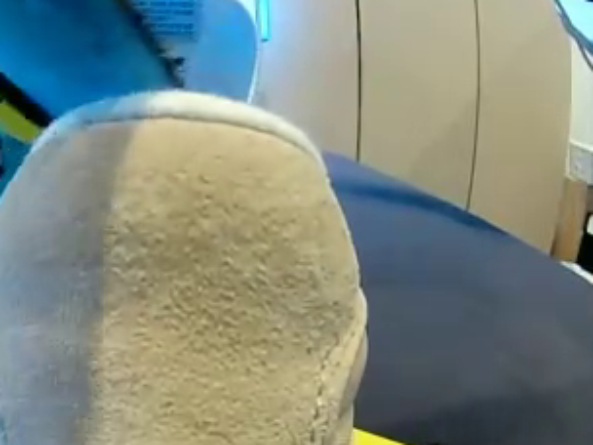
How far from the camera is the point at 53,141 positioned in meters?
0.055

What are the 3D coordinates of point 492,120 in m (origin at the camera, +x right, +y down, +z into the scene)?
(1.295, -0.663, 2.396)

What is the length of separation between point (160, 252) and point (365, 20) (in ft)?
7.886

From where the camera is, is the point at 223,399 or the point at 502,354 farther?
the point at 502,354

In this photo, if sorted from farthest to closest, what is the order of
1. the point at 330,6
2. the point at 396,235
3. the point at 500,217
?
the point at 500,217 > the point at 330,6 > the point at 396,235

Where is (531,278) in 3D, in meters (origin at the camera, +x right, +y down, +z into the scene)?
(0.229, 0.043, 0.345)

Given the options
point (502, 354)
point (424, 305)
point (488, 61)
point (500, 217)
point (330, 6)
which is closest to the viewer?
point (502, 354)

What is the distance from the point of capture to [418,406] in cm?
17.2

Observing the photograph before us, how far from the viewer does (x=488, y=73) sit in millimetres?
2309

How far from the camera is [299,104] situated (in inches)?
86.64

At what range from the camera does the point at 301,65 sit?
2.140 m

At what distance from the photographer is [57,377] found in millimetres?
49

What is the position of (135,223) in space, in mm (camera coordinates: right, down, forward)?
(-22, 0, 54)

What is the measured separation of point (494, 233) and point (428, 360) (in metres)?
0.324

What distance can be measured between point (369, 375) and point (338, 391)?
0.140m

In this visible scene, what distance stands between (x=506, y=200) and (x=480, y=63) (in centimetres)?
89.0

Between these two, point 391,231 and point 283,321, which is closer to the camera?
point 283,321

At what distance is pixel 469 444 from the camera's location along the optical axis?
0.489 feet

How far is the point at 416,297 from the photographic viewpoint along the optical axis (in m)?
0.285

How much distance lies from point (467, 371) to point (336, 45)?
2.207 meters

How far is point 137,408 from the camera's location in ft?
0.164

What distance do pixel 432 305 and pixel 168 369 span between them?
0.254 metres

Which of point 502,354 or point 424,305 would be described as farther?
point 424,305
